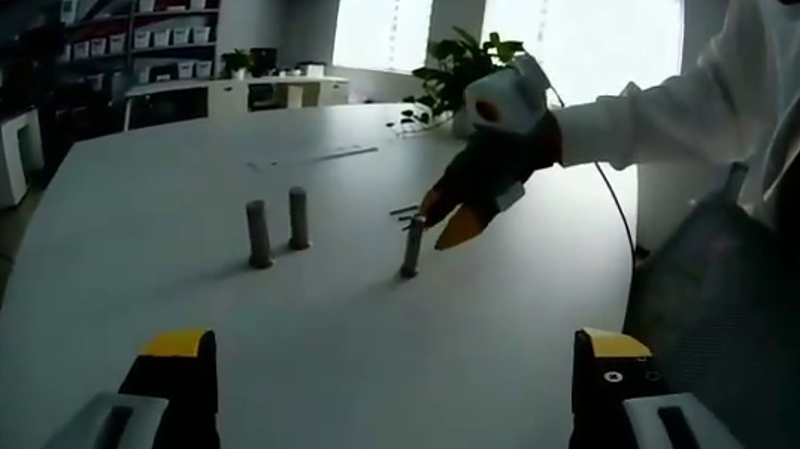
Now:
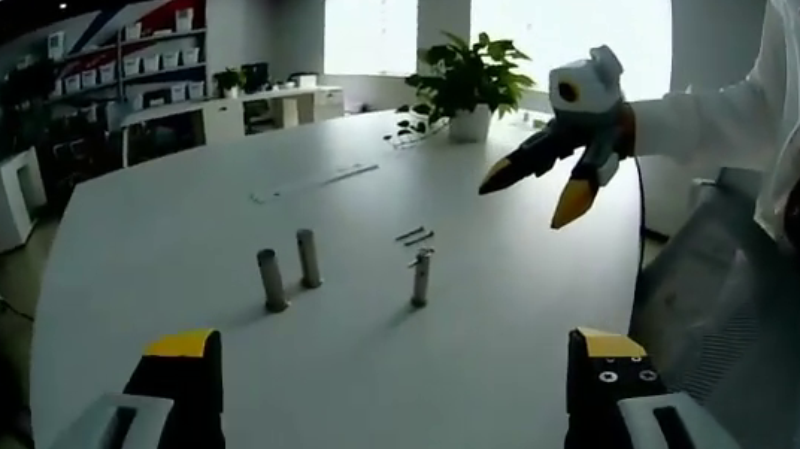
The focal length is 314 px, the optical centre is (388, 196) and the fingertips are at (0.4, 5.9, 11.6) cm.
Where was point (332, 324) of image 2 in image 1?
[318, 286]
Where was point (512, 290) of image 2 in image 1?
[506, 271]
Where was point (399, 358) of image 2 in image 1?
[384, 325]
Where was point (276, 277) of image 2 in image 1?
[264, 236]
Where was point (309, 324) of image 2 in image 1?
[295, 283]
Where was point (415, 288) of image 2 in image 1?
[406, 259]
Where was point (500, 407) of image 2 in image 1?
[491, 385]
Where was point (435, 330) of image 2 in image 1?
[425, 299]
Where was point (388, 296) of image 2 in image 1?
[378, 263]
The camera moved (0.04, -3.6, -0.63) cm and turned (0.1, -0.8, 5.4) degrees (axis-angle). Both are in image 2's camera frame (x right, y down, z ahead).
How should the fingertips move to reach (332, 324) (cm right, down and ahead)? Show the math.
In image 1: (318, 286)
Lens distortion: too large to triangulate
Depth by eye ≈ 28.6 cm
Right of the camera ≈ -5.5 cm
Down from the camera ≈ 12.5 cm
From the fingertips = (right, down, depth) - fingertips = (-5.5, 12.5, 28.6) - (0.4, 5.9, 11.6) = (-5.9, 6.6, 17.0) cm
Between the fingers? no
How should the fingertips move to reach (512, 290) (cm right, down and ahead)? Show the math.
In image 1: (506, 271)
Lens distortion: too large to triangulate
Depth by eye ≈ 33.2 cm
Right of the camera ≈ 14.3 cm
Down from the camera ≈ 10.8 cm
From the fingertips = (right, down, depth) - fingertips = (14.3, 10.8, 33.2) - (0.4, 5.9, 11.6) = (13.9, 4.9, 21.6) cm
Between the fingers? no
